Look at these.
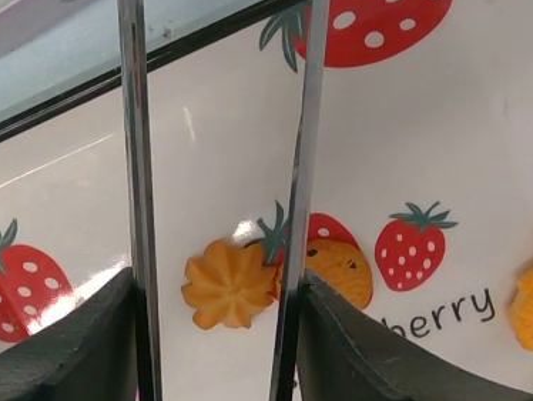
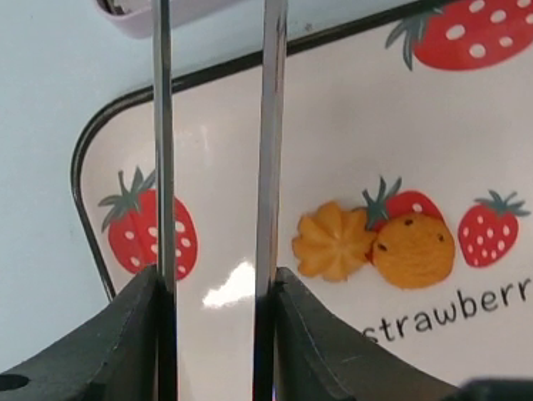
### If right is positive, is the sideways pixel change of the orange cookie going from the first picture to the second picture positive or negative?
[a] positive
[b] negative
a

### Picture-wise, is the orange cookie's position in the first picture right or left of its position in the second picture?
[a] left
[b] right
a

